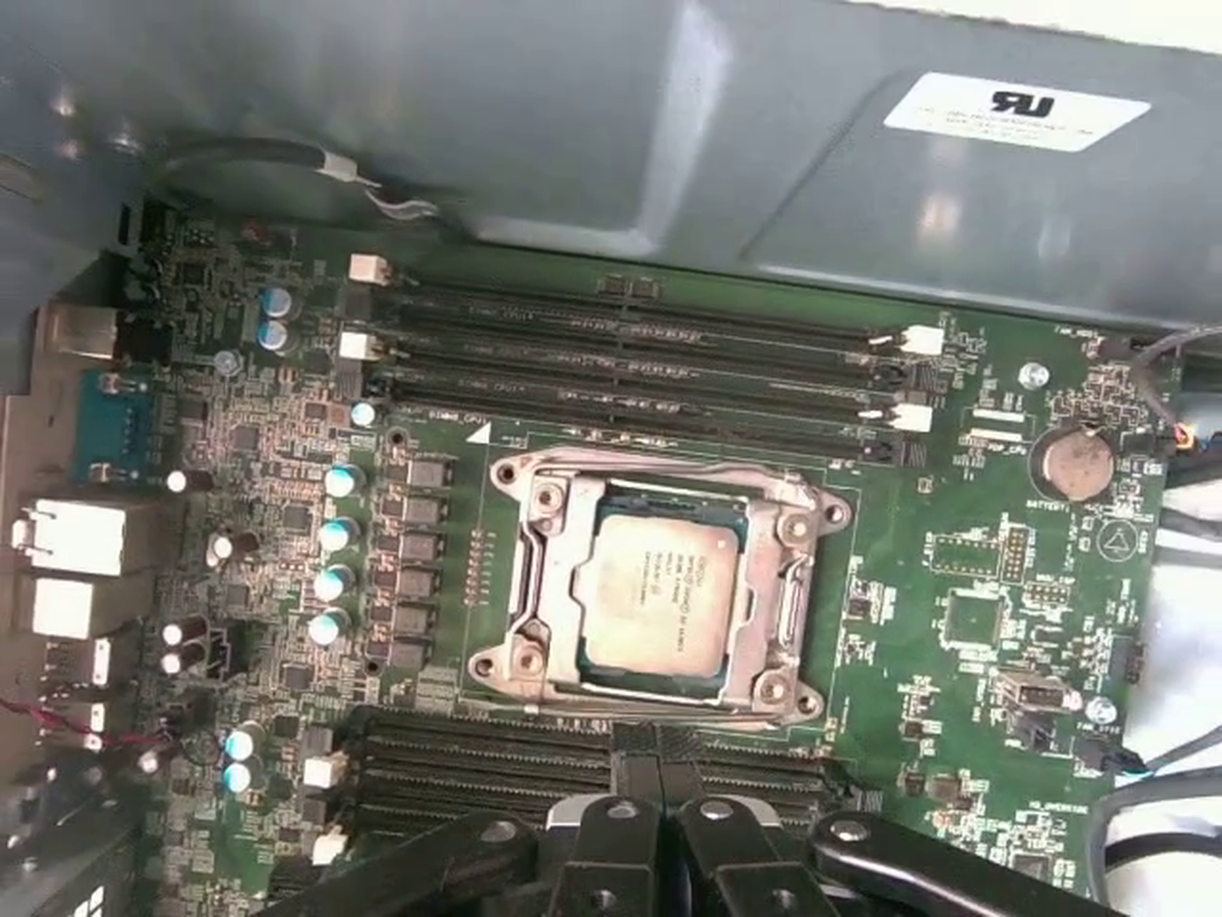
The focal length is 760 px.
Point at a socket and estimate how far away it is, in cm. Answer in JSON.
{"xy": [541, 608], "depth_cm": 21.4}
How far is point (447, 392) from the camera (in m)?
0.213
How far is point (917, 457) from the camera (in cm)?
21.4
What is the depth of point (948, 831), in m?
0.225
